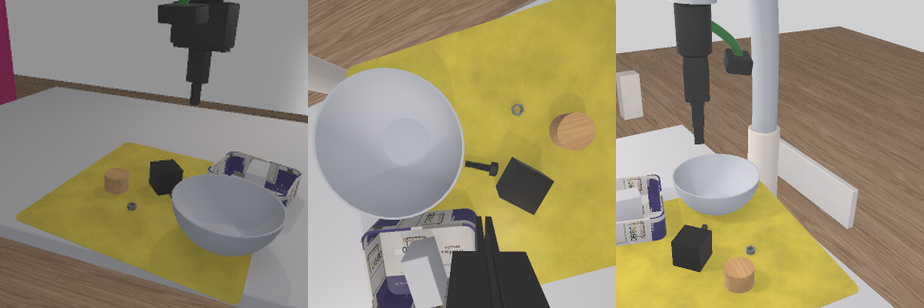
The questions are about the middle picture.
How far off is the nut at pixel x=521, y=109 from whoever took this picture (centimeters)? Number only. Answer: 31.1
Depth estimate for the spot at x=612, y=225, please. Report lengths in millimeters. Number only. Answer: 334
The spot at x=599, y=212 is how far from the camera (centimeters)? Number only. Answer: 33.2
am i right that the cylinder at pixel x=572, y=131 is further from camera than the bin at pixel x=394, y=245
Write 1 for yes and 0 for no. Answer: 0
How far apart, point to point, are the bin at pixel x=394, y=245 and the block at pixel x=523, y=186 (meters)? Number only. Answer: 0.229
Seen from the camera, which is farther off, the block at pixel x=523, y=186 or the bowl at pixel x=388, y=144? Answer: bowl
